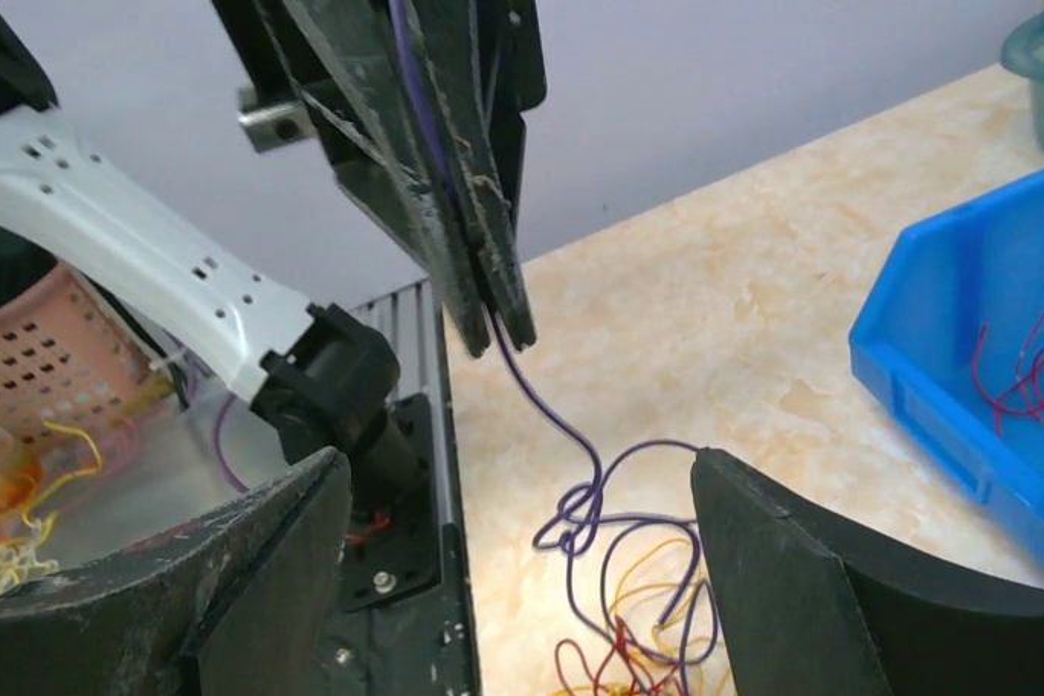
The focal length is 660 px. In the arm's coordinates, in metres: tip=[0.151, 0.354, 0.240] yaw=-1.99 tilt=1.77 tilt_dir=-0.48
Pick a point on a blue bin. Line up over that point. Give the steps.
Blue bin: at (1006, 258)
Going straight down, the gripper lands at: (524, 461)
Gap right in the image ≈ 0.228 m
Gap up in the image ≈ 0.214 m
Image right, in the arm's axes = (cos(yaw), sin(yaw)) = (cos(-1.99), sin(-1.99)) = (-0.407, -0.913)
Image up, in the arm's axes = (-sin(yaw), cos(yaw)) = (0.913, -0.407)
Move = gap right × image right + gap up × image up = 0.228 × (-0.407, -0.913) + 0.214 × (0.913, -0.407) = (0.103, -0.295) m
New position = tip + move = (0.151, 0.354) + (0.103, -0.295) = (0.254, 0.059) m
Distance to move = √(0.103² + (-0.295)²) = 0.312 m
Lined up before the move (within 0.02 m)? 0.312 ≥ 0.02, so no
